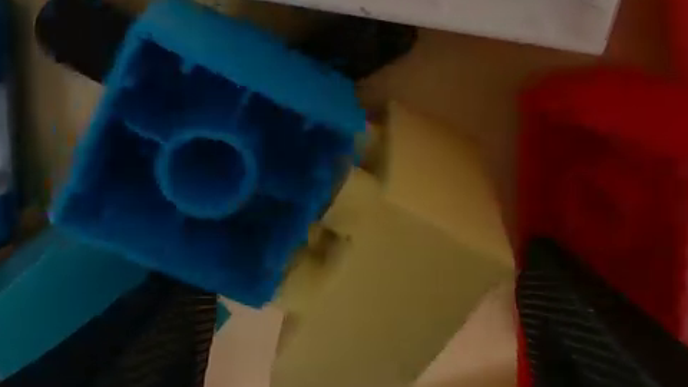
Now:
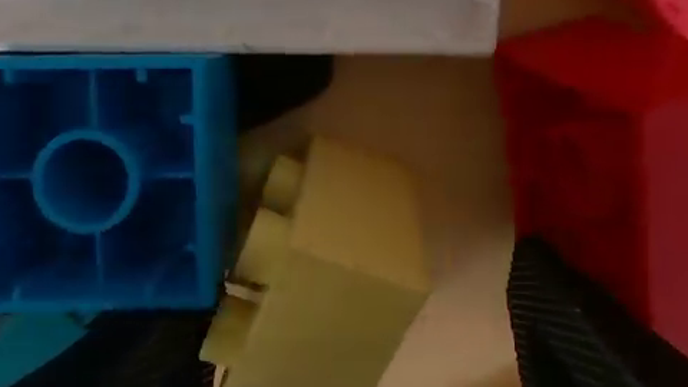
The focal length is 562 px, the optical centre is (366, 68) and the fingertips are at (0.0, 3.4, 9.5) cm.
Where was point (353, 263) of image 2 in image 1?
[441, 225]
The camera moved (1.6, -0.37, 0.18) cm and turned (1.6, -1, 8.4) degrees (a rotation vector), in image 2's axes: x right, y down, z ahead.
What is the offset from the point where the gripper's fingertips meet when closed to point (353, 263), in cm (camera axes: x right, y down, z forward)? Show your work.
Match in image 1: (441, 225)
Lens distortion: small
Corrected for the turn = (441, 225) rotated by (-1.6, 1, -8.4) degrees = (475, 229)
Parallax in x = 475 - 353 = 122 px
Pixels from centre = 475 - 366 = 109 px
Depth = (focal length * move right - pixels from centre * move ahead) / parallax = (562 * 1.6 - 109 * 0.18) / 122 = (899.2 - 19.62) / 122 = 879.58 / 122 = 7.2 cm
Right of the camera = (x - centre x) * depth / focal length = (353 - 366) * 7.2 / 562 = -0.2 cm
Down from the camera = (y - centre y) * depth / focal length = (263 - 68) * 7.2 / 562 = 2.5 cm
Offset = (right, down, depth) - fingertips = (-0.2, 2.5, 7.2) - (0.0, 3.4, 9.5) = (-0.2, -0.9, -2.3) cm
Between the fingers? no
